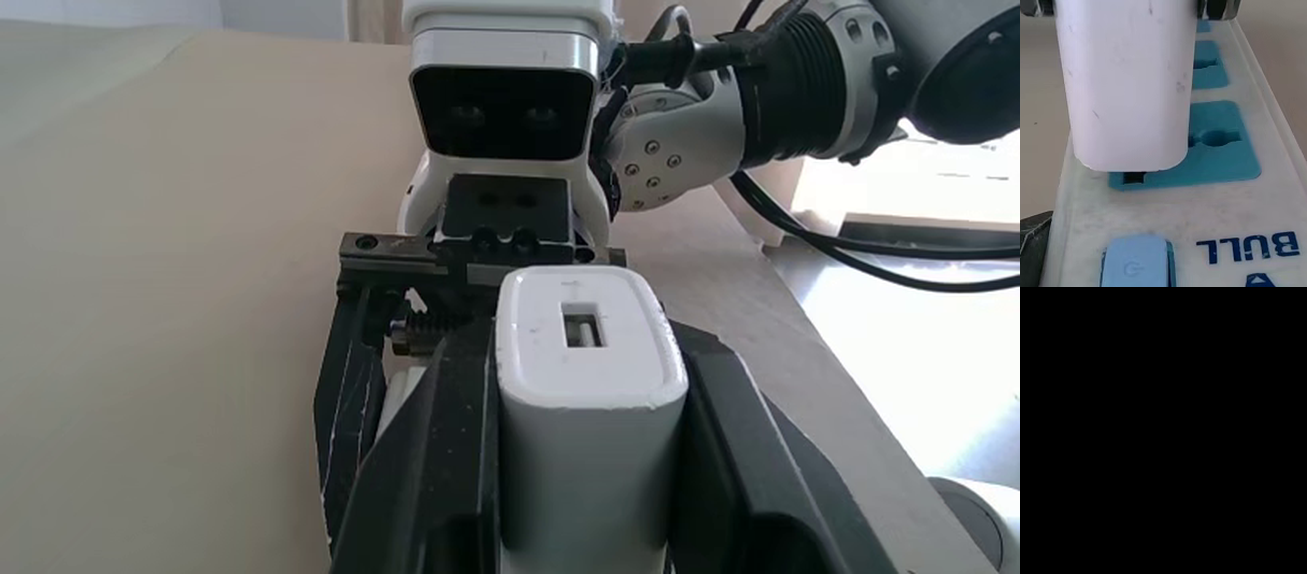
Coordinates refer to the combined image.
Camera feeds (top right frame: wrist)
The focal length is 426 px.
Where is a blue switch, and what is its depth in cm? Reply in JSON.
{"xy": [1135, 285], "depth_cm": 6.8}
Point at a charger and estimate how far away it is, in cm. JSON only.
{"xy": [1126, 46], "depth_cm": 6.8}
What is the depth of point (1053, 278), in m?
0.074
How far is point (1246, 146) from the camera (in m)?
0.094
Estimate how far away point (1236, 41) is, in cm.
13.6
